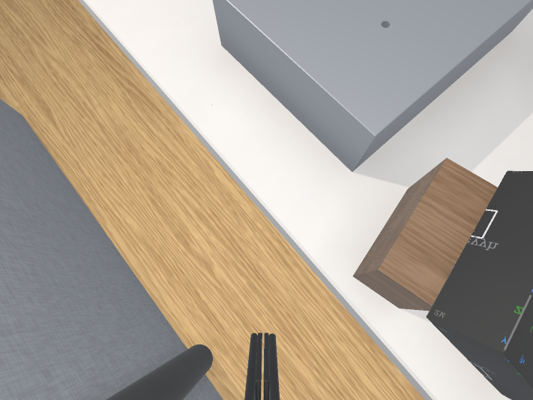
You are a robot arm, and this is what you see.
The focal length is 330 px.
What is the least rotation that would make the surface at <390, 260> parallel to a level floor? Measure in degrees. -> 0°
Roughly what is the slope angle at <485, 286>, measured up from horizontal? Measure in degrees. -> 53°
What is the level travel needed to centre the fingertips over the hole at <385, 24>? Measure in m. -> 0.210 m
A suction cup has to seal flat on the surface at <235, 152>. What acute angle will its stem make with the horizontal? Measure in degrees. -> 90°
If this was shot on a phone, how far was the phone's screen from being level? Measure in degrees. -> 17°
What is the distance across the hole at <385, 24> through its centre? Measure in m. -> 0.006 m
